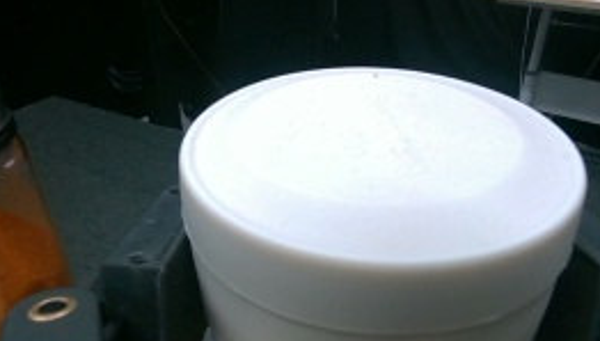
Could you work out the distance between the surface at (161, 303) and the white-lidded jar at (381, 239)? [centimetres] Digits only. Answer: 3.3
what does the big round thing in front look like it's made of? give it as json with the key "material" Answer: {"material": "plastic"}
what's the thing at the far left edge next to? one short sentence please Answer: the container with orange contents is next to a dark grey gripper part with a metal-ringed hole.
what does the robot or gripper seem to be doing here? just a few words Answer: gripping or reaching for a white tub
